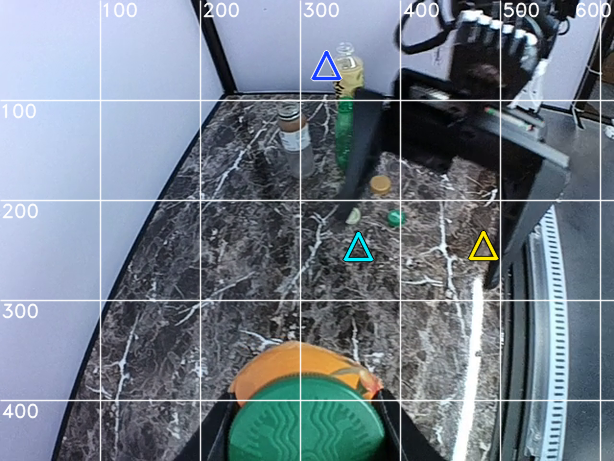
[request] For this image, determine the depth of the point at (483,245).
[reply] Approximately 51.3 cm
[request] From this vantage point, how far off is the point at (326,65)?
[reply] Approximately 81.8 cm
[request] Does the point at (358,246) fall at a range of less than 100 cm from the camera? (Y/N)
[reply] Y
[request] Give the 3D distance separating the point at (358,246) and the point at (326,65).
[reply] Approximately 54.3 cm
